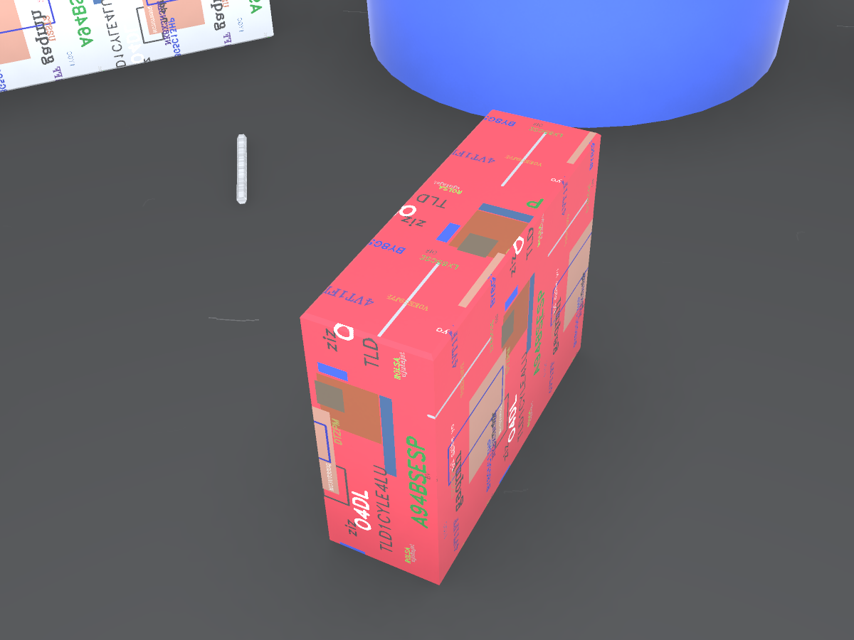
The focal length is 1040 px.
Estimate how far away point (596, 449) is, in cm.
24.9
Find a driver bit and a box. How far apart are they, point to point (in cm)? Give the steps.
Driver bit: at (241, 168), depth: about 34.4 cm
Box: at (450, 340), depth: about 18.3 cm
Difference in the image plane: about 8.5 cm
Depth difference = 34.4 - 18.3 = 16.1 cm
Total distance = sqrt(difference in the image plane^2 + depth difference^2) = sqrt(8.5^2 + 16.1^2) = 18.2 cm
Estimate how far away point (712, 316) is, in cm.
28.6
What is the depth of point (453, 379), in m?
0.190
